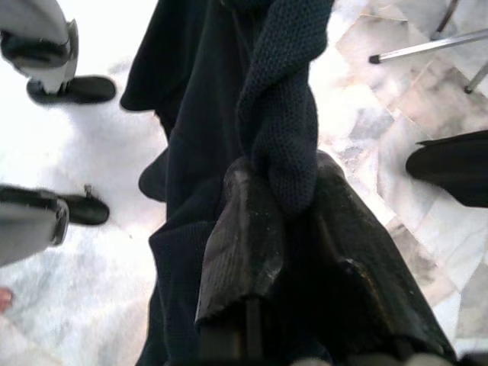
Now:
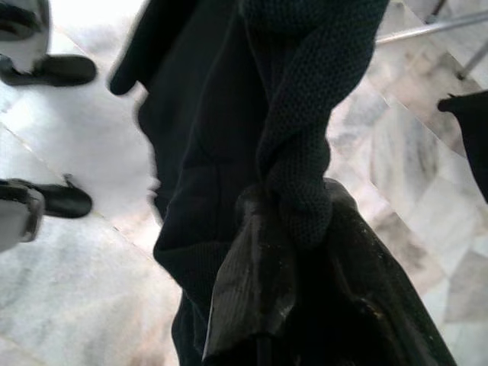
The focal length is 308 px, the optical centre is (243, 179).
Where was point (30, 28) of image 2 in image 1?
[61, 58]
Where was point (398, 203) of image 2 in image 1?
[406, 215]
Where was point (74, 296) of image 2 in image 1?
[90, 299]
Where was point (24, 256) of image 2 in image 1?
[46, 261]
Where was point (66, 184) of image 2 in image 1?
[86, 195]
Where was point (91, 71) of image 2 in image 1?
[110, 89]
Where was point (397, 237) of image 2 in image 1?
[405, 249]
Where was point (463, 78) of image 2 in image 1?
[471, 91]
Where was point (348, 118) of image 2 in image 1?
[355, 132]
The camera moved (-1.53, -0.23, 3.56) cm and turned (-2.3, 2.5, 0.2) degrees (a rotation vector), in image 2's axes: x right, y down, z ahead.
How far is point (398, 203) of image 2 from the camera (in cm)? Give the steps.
Match in image 1: (406, 215)
Lens distortion: small
With the camera's turn undone = (406, 215) rotated by (2.3, -2.5, -0.2) degrees = (389, 201)
Shift in x = 389 - 398 = -9 px, too small to triangulate
Depth: about 98.1 cm
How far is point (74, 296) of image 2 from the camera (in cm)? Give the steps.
Match in image 1: (90, 299)
Lens distortion: small
With the camera's turn undone = (90, 299) rotated by (2.3, -2.5, -0.2) degrees = (76, 288)
Shift in y = 288 - 296 = -8 px, too small to triangulate
Depth: about 67.2 cm
